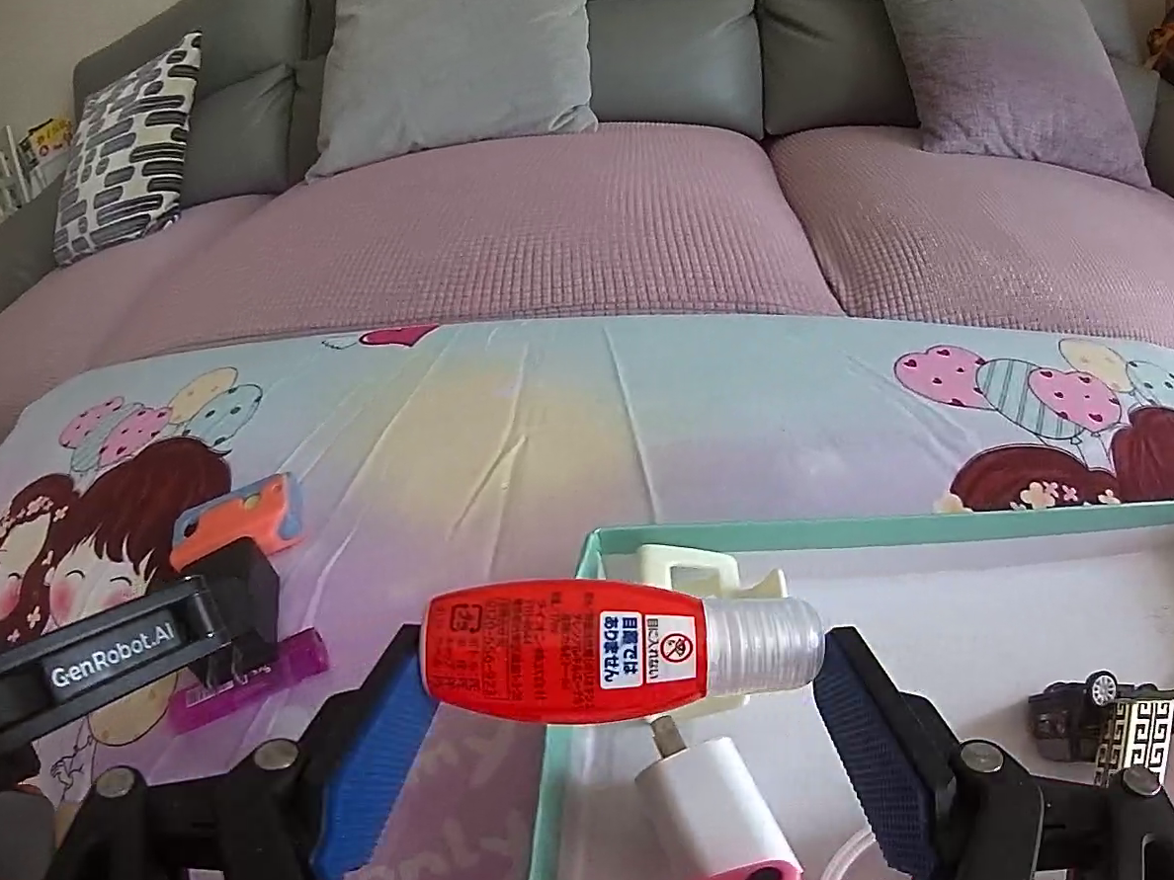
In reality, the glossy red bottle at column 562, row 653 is 1.0 inches wide.
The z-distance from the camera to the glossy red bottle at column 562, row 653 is 4.0 inches.
